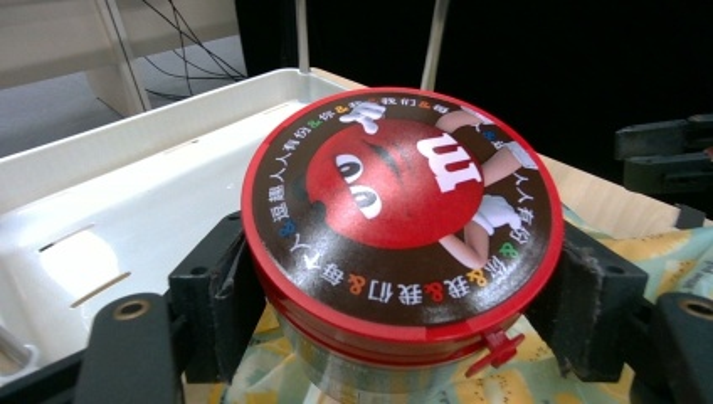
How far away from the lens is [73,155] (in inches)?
11.57

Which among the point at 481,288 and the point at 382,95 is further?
the point at 382,95

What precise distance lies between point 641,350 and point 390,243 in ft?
0.156

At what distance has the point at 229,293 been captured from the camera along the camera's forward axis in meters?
0.072

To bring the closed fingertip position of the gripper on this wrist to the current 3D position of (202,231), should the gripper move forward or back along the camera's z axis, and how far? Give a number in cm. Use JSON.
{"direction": "forward", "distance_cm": 16.3}

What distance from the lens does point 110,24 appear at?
1.338 m

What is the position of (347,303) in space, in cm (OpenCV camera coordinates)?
(-0.2, 1.7, 6.1)

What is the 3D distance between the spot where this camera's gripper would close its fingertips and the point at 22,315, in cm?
22.4

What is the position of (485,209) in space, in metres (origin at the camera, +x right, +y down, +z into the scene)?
(0.026, 0.001, 0.073)

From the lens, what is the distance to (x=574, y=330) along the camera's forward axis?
0.238ft

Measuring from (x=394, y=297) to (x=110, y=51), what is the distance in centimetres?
174.6

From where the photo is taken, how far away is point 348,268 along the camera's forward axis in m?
0.065

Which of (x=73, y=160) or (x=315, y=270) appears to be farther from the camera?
(x=73, y=160)

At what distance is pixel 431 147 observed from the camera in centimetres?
8.2

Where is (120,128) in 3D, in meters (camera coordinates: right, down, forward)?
(-0.204, -0.063, 0.313)

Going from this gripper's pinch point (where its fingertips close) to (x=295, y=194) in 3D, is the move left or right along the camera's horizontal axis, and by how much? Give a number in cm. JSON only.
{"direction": "left", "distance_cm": 2.2}

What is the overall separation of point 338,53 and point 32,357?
107.5 centimetres

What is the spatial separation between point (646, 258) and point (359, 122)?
8.17 inches

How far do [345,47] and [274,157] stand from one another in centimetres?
108.4

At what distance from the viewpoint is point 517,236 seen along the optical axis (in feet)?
0.229

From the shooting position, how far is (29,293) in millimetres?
223

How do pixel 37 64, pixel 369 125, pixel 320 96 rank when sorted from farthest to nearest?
pixel 37 64
pixel 320 96
pixel 369 125

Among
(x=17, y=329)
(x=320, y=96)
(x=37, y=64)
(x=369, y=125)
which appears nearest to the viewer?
(x=369, y=125)

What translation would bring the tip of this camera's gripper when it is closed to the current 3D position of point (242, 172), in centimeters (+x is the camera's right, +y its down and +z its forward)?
(-11.4, -3.5, 22.0)

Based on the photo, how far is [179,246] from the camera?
10.37 inches

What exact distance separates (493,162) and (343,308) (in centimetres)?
4.6

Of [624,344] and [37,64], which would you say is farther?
[37,64]
